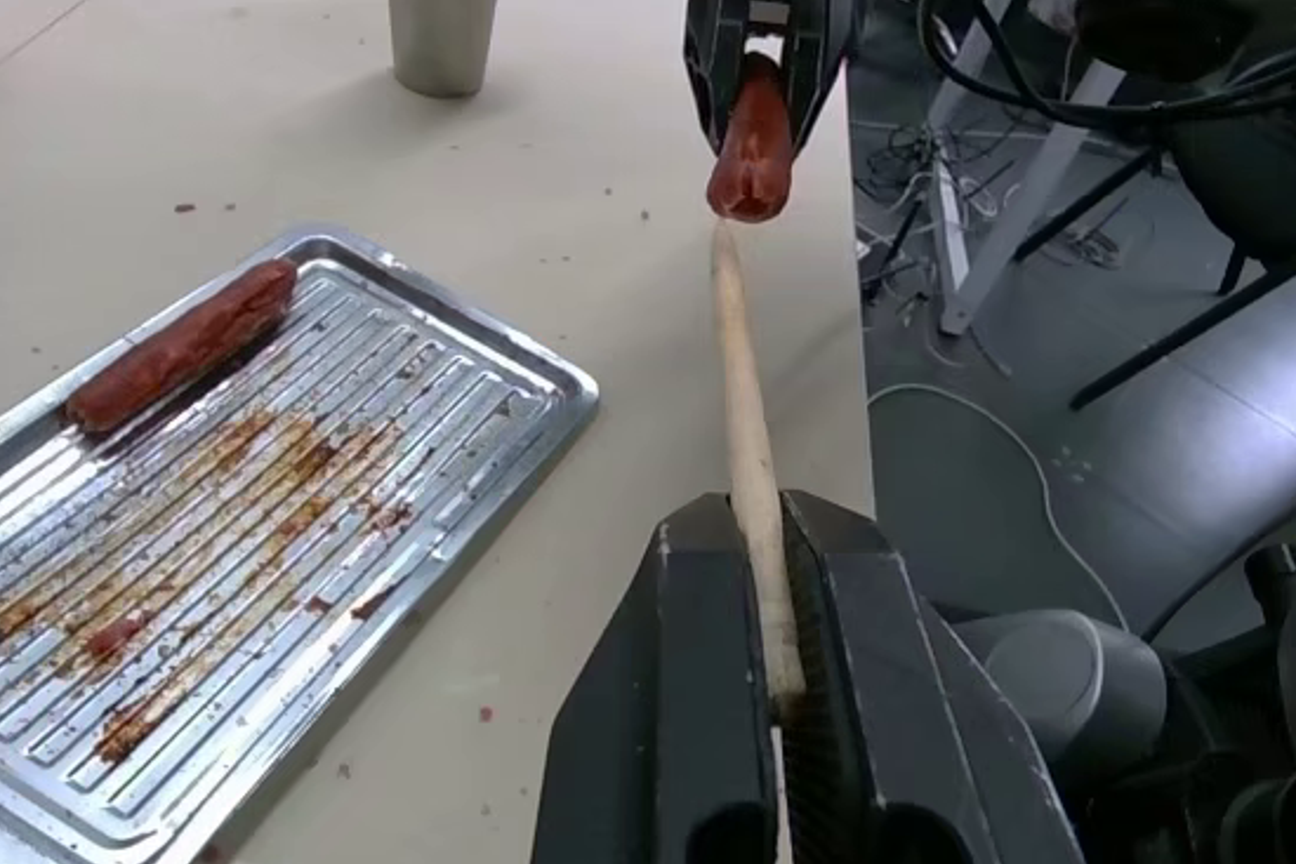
Input: how wide the sausage located at 220,328 is?
Output: 1.8 centimeters
Input: Work out how long the sausage located at 220,328 is.
Output: 9.1 centimeters
Input: Not the pixel distance, the real one: how far is the pale wooden skewer located at 752,483 from the sausage located at 220,328?
Output: 27.0 centimeters
